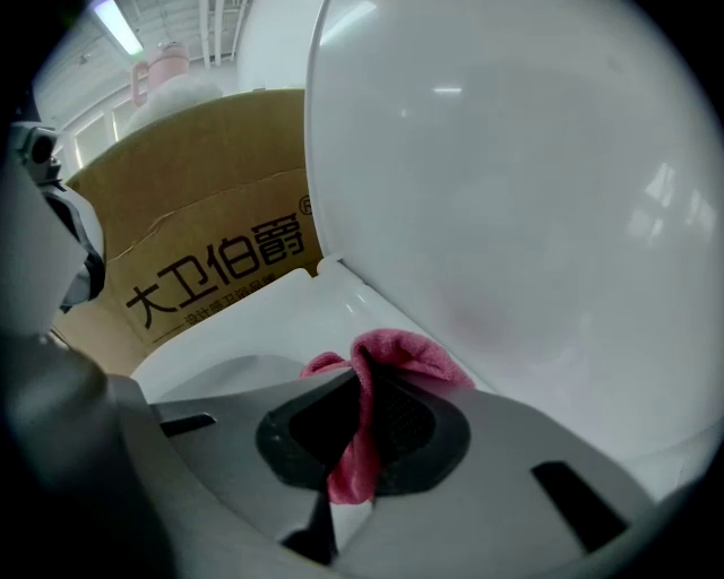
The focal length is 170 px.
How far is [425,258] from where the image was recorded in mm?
107

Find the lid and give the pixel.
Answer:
(509, 171)

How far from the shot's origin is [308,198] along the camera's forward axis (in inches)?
10.91

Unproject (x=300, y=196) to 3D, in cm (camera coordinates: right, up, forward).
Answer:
(-11.1, 15.4, 26.6)

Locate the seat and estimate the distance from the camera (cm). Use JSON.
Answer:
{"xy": [283, 316], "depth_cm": 17.4}

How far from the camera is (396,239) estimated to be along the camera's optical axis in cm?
12.1

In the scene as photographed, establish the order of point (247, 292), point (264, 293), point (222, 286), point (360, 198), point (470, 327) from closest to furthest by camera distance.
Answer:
point (470, 327) → point (360, 198) → point (264, 293) → point (222, 286) → point (247, 292)

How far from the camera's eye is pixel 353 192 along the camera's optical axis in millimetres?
135

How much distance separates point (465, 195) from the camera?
70mm

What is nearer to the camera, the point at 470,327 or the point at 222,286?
the point at 470,327

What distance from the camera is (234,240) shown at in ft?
0.771

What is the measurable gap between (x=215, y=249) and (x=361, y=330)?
0.871ft

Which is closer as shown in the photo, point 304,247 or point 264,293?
point 264,293

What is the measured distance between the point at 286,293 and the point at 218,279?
170 mm

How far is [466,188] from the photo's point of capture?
0.223ft

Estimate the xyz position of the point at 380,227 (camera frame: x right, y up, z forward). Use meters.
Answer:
(0.013, 0.045, 0.129)

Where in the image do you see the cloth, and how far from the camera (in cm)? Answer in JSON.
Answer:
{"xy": [397, 352], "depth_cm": 10.0}

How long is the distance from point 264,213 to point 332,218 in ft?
0.491

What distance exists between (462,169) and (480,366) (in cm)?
12.4

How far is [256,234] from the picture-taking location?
0.834ft
